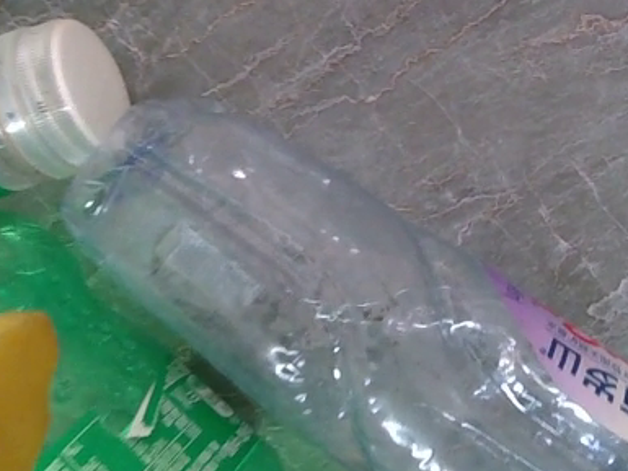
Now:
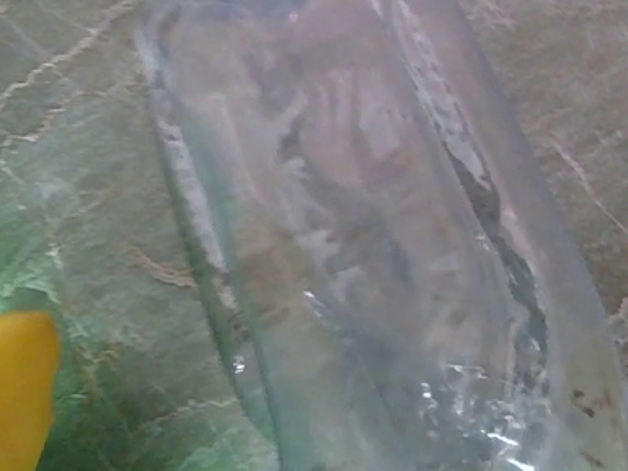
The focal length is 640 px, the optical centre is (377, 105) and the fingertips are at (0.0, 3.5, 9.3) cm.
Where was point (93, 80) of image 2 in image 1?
[245, 102]
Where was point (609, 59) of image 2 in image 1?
[615, 106]
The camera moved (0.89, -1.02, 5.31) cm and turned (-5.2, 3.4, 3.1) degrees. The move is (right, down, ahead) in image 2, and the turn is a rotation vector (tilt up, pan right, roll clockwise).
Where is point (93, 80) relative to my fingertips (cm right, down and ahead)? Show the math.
Same point in image 1: (245, 102)
Lens distortion: small
With the camera's turn undone = (245, 102) rotated by (5.2, -3.4, -3.1) degrees = (203, 52)
Shift in x = 203 - 93 = 110 px
Pixels from centre = 203 - 377 = -174 px
Depth = (focal length · move right - pixels from centre · move ahead) / shift = (640 · 0.89 - (-174) · 5.31) / 110 = (569.6 - (-923.94)) / 110 = 1493.54 / 110 = 13.6 cm
Right of the camera = (x - centre x) · depth / focal length = (93 - 377) · 13.6 / 640 = -6.0 cm
Down from the camera = (y - centre y) · depth / focal length = (80 - 105) · 13.6 / 640 = -0.5 cm
Offset = (right, down, depth) - fingertips = (-6.0, -0.5, 13.6) - (0.0, 3.5, 9.3) = (-6.0, -4.0, 4.3) cm
Between the fingers? no
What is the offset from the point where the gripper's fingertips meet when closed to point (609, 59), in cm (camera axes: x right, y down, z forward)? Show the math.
Same point in image 1: (615, 106)
Lens distortion: small
With the camera's turn undone = (615, 106) rotated by (5.2, -3.4, -3.1) degrees = (572, 37)
Shift in x = 572 - 609 = -37 px
Pixels from centre = 572 - 377 = 195 px
Depth = (focal length · move right - pixels from centre · move ahead) / shift = (640 · 0.89 - 195 · 5.31) / (-37) = (569.6 - 1035.45) / (-37) = -465.85 / (-37) = 12.6 cm
Right of the camera = (x - centre x) · depth / focal length = (609 - 377) · 12.6 / 640 = 4.6 cm
Down from the camera = (y - centre y) · depth / focal length = (59 - 105) · 12.6 / 640 = -0.9 cm
Offset = (right, down, depth) - fingertips = (4.6, -0.9, 12.6) - (0.0, 3.5, 9.3) = (4.6, -4.4, 3.3) cm
Between the fingers? no
